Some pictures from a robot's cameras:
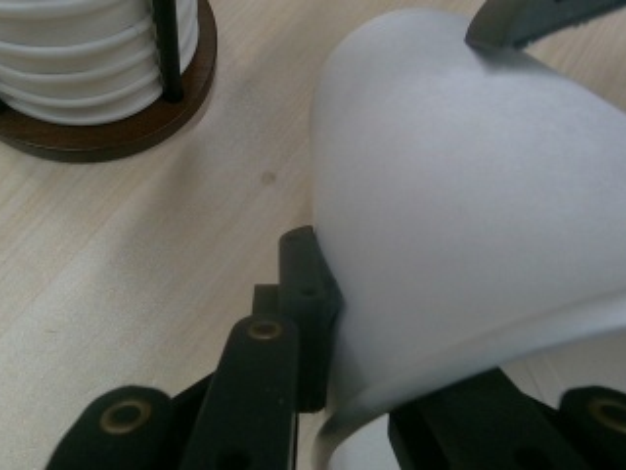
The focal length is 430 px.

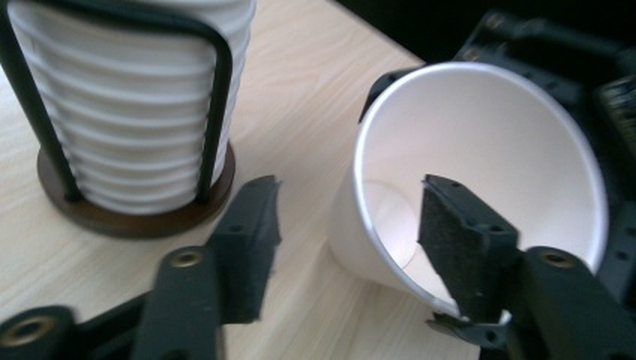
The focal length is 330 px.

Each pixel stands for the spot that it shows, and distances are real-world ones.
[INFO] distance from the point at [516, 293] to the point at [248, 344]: 0.143 m
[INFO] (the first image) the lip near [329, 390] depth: 0.082 m
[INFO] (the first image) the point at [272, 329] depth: 0.072 m
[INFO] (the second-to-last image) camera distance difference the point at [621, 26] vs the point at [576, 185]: 0.201 m
